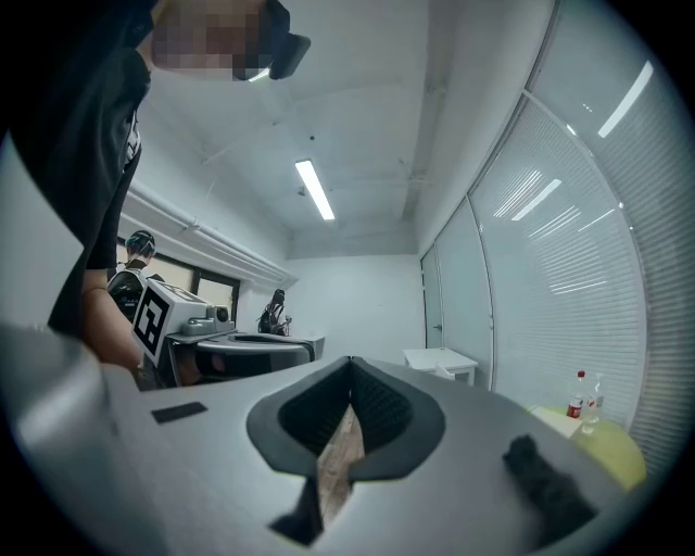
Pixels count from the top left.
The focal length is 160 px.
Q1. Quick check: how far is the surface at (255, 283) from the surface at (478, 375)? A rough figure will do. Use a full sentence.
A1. From the surface at (255, 283) to the surface at (478, 375) it is 3.8 m.

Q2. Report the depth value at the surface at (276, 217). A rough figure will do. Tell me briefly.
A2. The surface at (276, 217) is at a depth of 3.6 m.

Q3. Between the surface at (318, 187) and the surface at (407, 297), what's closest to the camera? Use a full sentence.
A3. Comparing how far the surface at (318, 187) and the surface at (407, 297) are from the camera, the nearer is the surface at (318, 187).

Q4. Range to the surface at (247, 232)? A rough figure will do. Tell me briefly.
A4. The surface at (247, 232) sits 2.7 m from the camera.

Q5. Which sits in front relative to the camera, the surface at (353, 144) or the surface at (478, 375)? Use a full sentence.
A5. Comparing the surface at (353, 144) and the surface at (478, 375), the smaller distance from the camera belongs to the surface at (478, 375).

